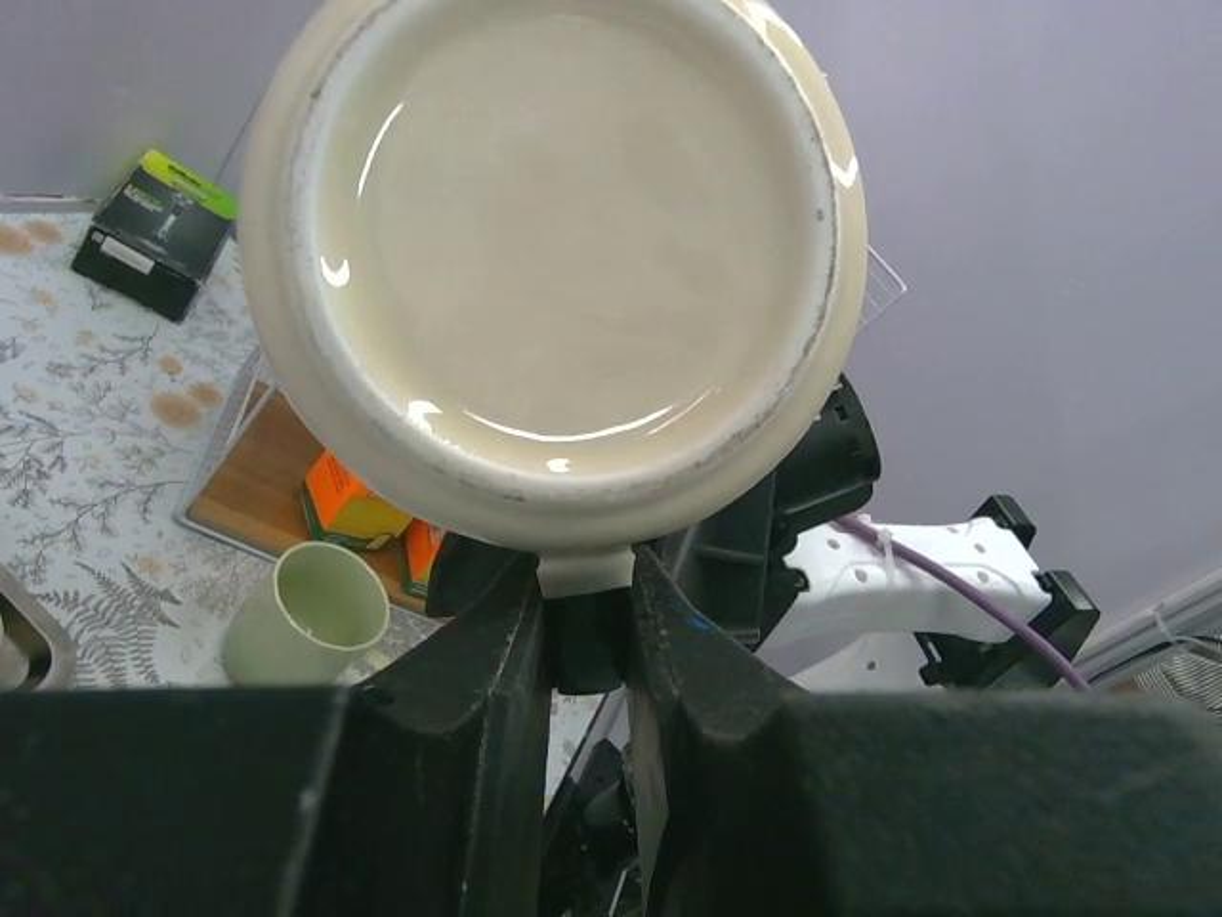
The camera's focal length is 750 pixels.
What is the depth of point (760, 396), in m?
0.096
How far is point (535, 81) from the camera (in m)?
0.093
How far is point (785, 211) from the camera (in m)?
0.096
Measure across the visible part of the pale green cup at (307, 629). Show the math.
True span: about 7.9 cm
Opposite edges: (260, 582), (344, 666)
Apparent span = sqrt((344 - 260)^2 + (666 - 582)^2) = 119 px
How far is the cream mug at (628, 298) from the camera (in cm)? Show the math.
True span: about 7.9 cm
Opposite edges: (249, 298), (860, 298)
Apparent span = 860 - 249 = 611 px
Depth = focal length * true span / apparent span = 750 * 7.9 / 611 = 9.7 cm
